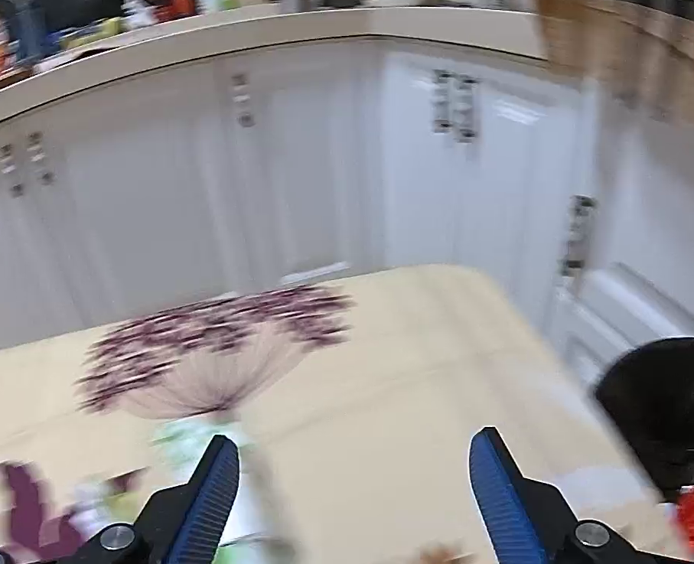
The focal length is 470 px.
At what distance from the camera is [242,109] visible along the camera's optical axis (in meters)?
0.924

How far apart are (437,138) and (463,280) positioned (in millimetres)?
624

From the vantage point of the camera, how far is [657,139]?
16.52 inches

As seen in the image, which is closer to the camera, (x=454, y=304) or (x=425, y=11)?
(x=454, y=304)

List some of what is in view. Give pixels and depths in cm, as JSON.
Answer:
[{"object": "flowered tablecloth", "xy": [408, 364], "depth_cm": 24.4}, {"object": "counter", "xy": [174, 38], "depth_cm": 77.9}]

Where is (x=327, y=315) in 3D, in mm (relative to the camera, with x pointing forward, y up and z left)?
(285, -20, 12)

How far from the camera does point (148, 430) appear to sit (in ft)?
0.714

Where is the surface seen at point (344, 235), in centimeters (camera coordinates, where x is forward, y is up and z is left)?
(119.1, 11.9, 0.6)

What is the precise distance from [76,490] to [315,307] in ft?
0.581

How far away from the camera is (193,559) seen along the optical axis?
0.243ft

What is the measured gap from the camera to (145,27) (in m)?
1.195

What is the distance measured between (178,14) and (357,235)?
927mm

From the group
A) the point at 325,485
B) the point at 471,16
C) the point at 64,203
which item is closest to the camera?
the point at 325,485

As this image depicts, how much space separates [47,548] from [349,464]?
0.495 ft

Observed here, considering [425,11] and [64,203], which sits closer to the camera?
[425,11]

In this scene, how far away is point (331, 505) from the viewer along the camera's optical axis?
17.8 cm

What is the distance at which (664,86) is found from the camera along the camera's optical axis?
33.7cm

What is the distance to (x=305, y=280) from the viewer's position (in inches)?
48.19
